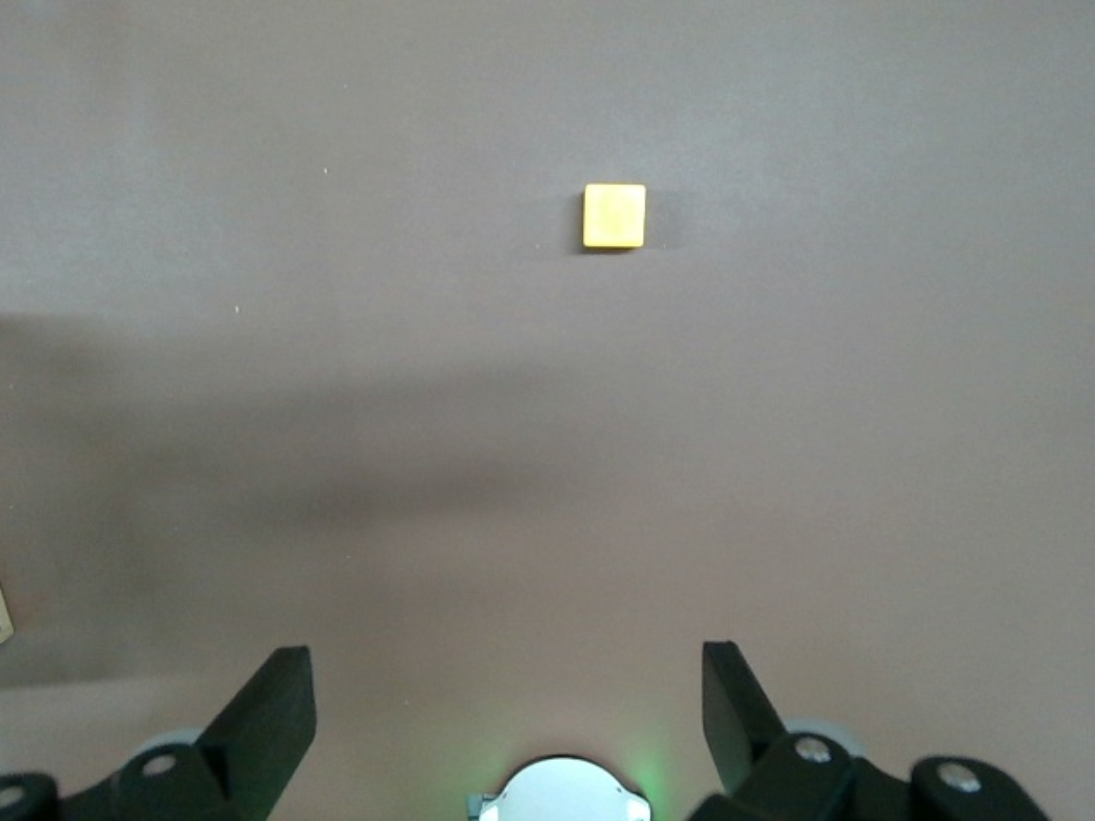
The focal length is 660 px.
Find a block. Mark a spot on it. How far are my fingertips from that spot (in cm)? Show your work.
Where the fingertips would meet: pixel (508, 654), depth ≈ 16.4 cm
Block: pixel (615, 216), depth ≈ 54.7 cm
Forward = object depth - fingertip depth = 54.7 - 16.4 = 38.3 cm
Right of the fingertips ≈ 6.3 cm
Down from the fingertips ≈ -22.3 cm
Distance = √(forward² + right² + down²) = √(38.3² + 6.3² + (-22.3)²) = 44.8 cm
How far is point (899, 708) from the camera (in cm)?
68.9
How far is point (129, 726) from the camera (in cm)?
72.6
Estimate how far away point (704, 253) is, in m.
0.593
